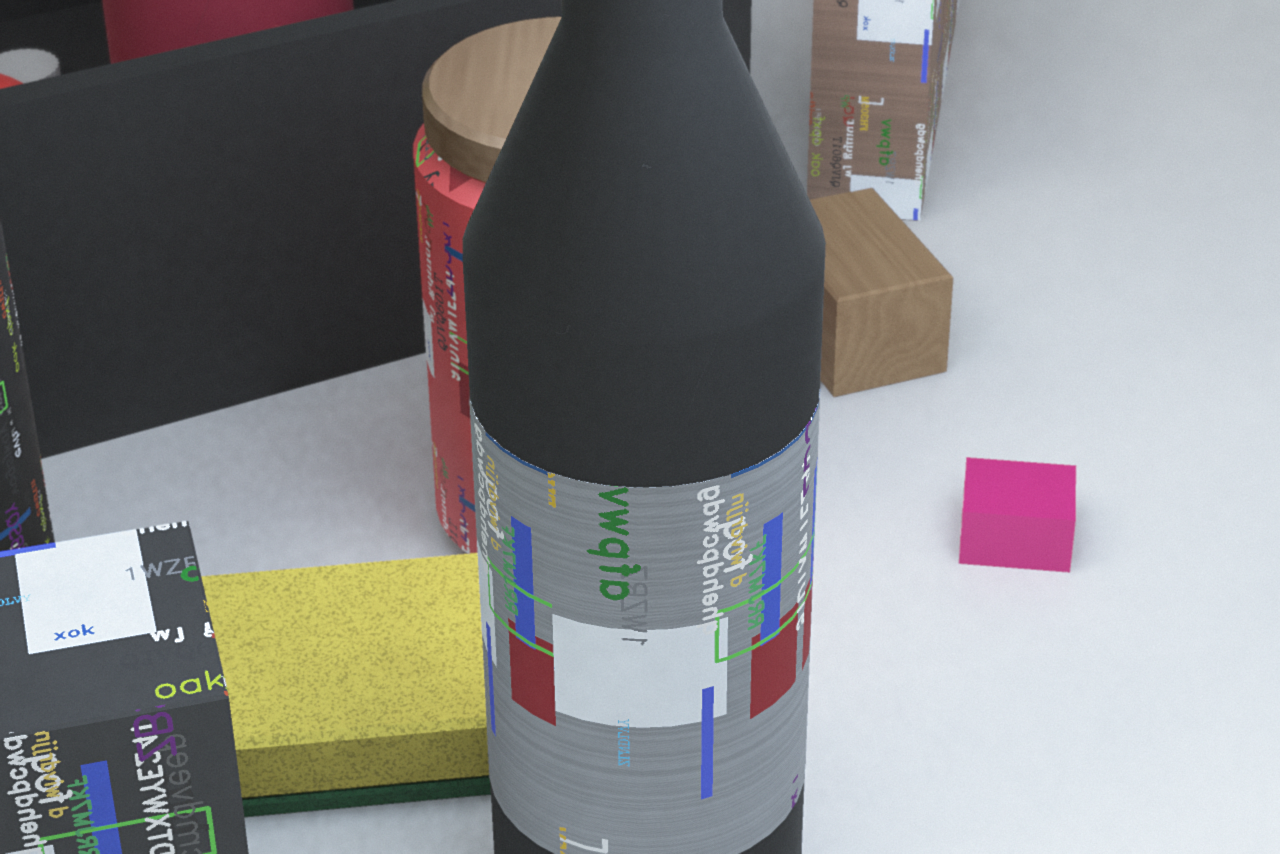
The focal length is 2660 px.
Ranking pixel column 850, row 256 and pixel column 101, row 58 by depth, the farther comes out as pixel column 101, row 58.
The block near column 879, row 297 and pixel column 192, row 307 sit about 0.210 meters from each other.
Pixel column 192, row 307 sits 0.808 meters from the camera.
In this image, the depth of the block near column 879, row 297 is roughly 0.818 meters.
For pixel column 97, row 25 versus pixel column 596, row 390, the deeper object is pixel column 97, row 25.
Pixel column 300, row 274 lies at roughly 0.819 meters from the camera.
